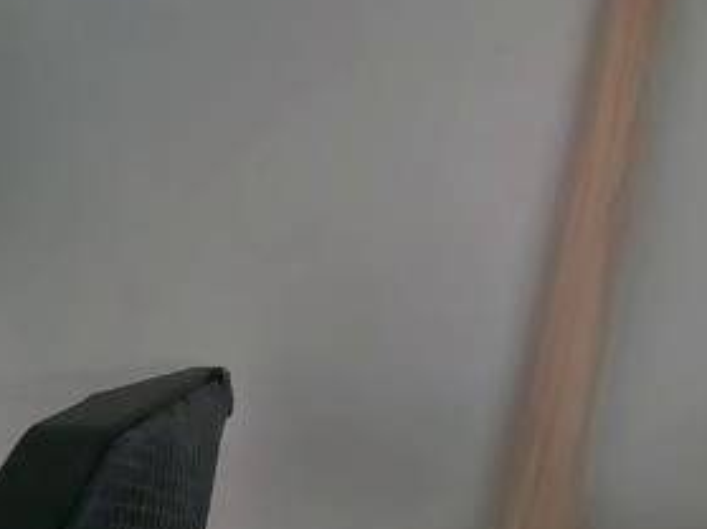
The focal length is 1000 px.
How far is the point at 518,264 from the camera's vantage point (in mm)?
109

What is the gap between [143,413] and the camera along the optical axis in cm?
8.3

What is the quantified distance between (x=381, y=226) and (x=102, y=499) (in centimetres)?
5.0

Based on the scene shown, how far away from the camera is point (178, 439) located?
0.293 ft

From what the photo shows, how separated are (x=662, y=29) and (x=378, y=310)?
45 mm

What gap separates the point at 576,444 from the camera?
99 mm

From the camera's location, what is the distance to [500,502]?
101 mm

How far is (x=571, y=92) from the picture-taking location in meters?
0.113

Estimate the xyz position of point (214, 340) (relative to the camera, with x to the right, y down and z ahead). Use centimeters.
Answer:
(-1.5, 0.9, 11.3)

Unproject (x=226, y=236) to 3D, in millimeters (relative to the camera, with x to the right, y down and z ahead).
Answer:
(-14, -3, 116)

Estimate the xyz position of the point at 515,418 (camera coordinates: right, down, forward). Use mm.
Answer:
(17, 16, 103)

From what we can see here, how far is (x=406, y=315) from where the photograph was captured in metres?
0.109

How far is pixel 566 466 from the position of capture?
0.098 metres

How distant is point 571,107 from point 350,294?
1.28 inches

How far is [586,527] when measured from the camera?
97 mm

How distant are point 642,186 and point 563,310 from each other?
1.6cm
